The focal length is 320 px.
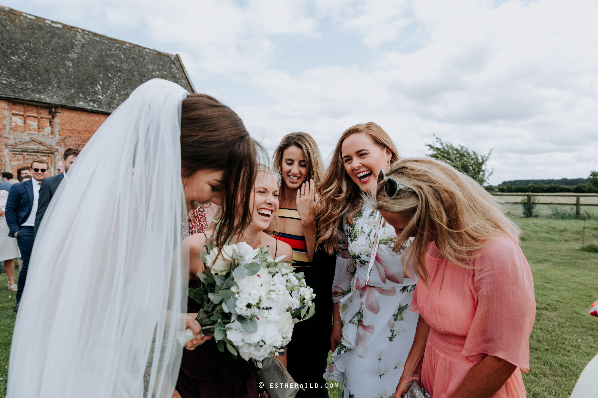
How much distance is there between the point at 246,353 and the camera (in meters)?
1.72

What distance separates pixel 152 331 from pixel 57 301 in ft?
1.19

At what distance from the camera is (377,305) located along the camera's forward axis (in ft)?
8.06

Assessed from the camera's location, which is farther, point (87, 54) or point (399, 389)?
point (87, 54)

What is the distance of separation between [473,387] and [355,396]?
109 centimetres

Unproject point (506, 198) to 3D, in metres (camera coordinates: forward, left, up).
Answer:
(16.72, -10.78, 0.01)

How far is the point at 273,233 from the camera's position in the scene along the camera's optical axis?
11.4 ft

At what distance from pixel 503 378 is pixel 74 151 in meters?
6.62

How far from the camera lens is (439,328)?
5.65ft

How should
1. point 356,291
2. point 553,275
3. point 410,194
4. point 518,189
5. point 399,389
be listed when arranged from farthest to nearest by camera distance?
point 518,189
point 553,275
point 356,291
point 399,389
point 410,194

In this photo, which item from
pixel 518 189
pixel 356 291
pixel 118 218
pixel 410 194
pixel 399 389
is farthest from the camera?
pixel 518 189

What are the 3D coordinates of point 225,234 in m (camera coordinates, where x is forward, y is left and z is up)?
(1.69, 0.39, -0.19)

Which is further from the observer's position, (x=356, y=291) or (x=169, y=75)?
(x=169, y=75)

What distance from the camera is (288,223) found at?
135 inches

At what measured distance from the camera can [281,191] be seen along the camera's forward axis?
369 centimetres

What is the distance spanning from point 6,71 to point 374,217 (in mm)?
25615

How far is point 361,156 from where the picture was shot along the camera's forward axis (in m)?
2.84

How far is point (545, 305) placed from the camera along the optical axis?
6719mm

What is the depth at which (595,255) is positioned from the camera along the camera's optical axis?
35.8ft

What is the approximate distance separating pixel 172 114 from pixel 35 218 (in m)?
6.56

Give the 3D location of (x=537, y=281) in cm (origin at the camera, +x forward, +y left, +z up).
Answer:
(827, -614, -212)

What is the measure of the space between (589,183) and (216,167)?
21.9 m

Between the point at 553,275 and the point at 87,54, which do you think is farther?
the point at 87,54
